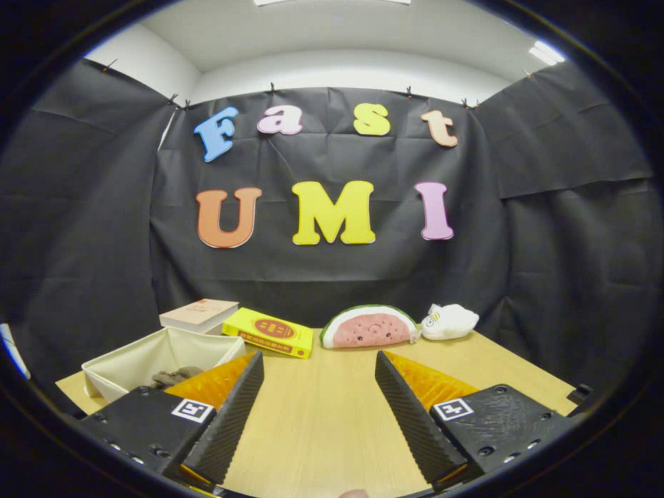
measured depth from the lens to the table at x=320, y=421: 301 mm
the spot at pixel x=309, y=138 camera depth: 984 mm
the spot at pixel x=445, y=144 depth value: 977 mm
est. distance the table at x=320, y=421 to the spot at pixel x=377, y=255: 777 mm
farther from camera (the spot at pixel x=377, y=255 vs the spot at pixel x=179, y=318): the spot at pixel x=377, y=255
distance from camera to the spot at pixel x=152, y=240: 911 mm
